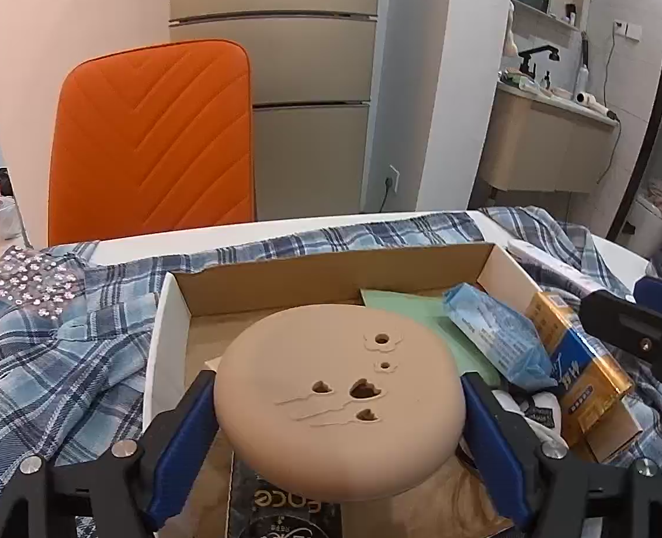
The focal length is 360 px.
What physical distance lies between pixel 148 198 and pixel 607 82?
209.6 cm

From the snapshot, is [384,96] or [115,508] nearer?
[115,508]

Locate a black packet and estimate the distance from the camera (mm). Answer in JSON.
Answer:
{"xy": [280, 533], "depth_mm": 114}

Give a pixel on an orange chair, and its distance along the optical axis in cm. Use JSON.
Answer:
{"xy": [152, 135], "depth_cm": 43.4}

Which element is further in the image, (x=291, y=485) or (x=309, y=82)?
(x=309, y=82)

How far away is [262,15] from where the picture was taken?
2.264 feet

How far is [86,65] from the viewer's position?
39.3cm

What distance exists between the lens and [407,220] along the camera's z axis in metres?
0.365

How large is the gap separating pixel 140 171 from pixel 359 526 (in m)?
0.505

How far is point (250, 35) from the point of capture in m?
0.712

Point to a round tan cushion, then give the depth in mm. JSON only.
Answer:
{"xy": [339, 404], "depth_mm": 93}

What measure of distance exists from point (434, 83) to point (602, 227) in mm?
1322

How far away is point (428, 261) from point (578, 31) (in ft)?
6.870

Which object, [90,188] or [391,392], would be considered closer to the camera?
[391,392]

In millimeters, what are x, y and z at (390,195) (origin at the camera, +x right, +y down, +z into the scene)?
(242, -302, 1430)

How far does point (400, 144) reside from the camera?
4.225 feet

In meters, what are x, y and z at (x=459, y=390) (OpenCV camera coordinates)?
(0.038, 0.036, 0.098)

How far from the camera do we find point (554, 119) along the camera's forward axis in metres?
1.114

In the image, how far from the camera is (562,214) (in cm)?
180.8

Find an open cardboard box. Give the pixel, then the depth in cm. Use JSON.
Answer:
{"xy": [166, 351], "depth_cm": 17.4}

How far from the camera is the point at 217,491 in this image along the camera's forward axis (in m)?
0.143
